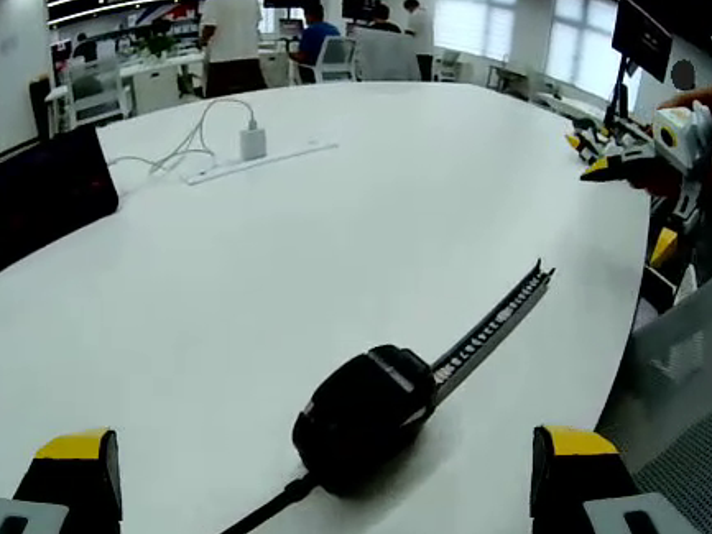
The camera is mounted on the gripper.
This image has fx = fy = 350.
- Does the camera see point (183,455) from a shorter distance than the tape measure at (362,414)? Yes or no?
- no
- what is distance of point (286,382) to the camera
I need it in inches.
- about 9.6 inches
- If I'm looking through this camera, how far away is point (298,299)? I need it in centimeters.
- about 30.5 centimeters
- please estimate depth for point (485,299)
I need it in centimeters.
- about 31.9 centimeters
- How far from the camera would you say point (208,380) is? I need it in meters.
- about 0.237 meters
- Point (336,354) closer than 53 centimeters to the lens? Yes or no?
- yes
